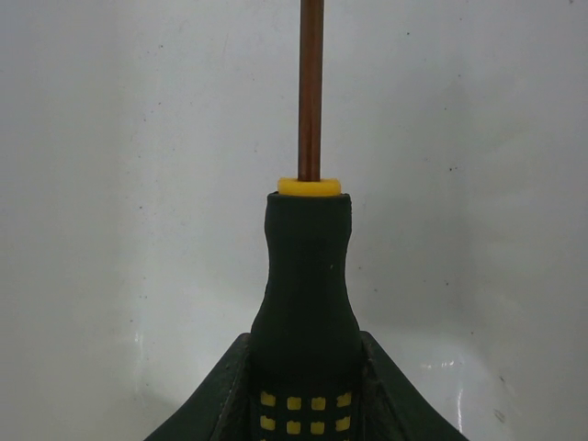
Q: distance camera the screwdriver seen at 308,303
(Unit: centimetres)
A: 7.2
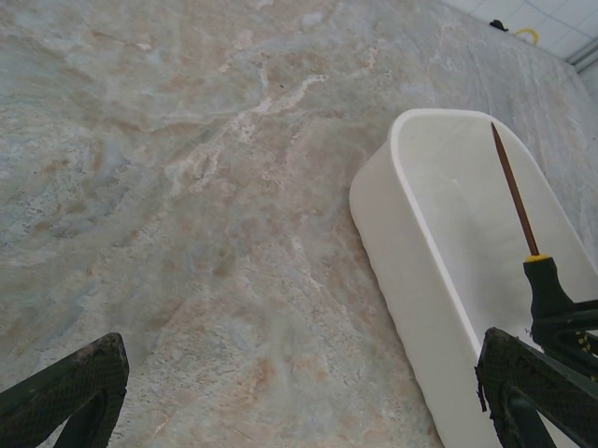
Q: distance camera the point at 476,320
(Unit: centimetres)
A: 28.4
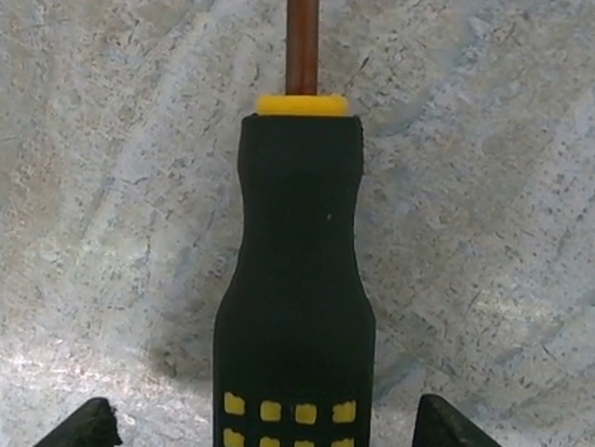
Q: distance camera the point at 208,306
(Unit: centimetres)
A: 10.8
